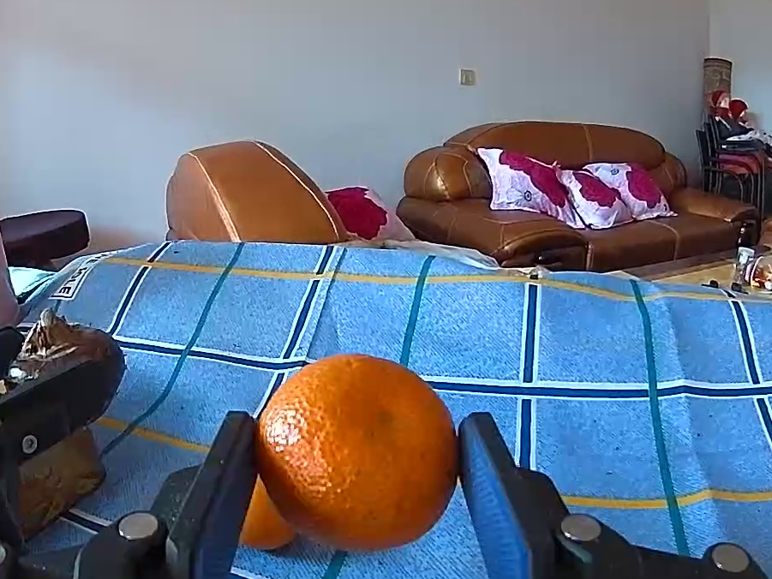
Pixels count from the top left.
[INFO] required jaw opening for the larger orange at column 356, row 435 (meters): 0.042
